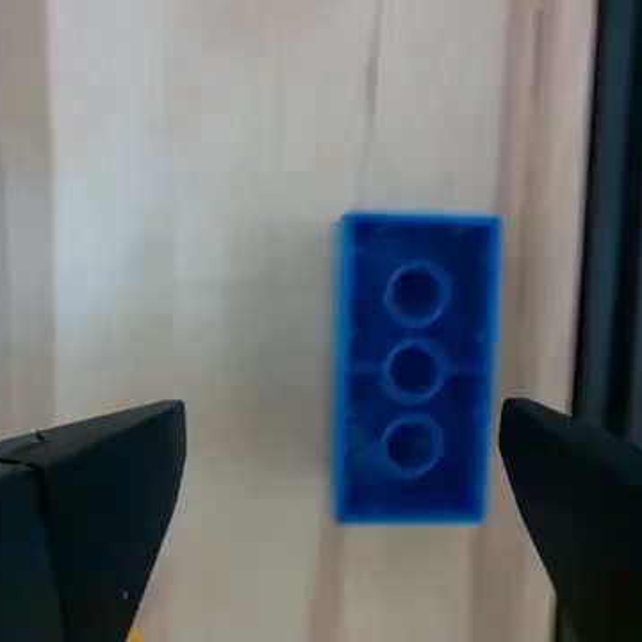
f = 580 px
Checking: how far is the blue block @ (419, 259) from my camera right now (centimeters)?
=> 12.1 centimeters
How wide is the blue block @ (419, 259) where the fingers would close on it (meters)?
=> 0.034 meters
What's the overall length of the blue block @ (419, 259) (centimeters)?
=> 6.6 centimeters
